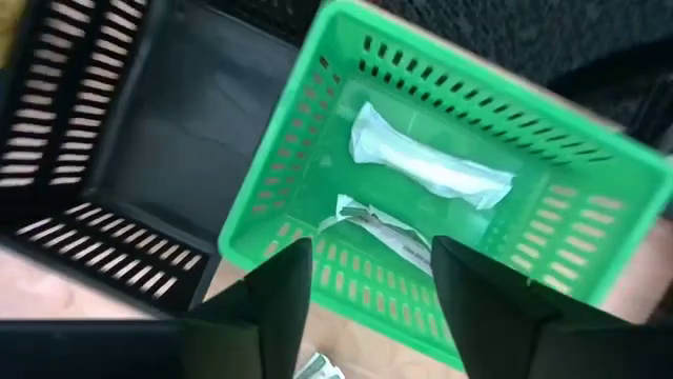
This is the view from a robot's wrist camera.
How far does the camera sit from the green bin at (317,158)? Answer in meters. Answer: approximately 0.185 meters
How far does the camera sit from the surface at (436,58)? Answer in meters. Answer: approximately 0.128 meters
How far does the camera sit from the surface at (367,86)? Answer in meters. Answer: approximately 0.178 meters
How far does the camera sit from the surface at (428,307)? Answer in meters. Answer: approximately 0.169 meters
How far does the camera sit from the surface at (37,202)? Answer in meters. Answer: approximately 0.169 meters
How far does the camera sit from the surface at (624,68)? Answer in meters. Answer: approximately 0.187 meters
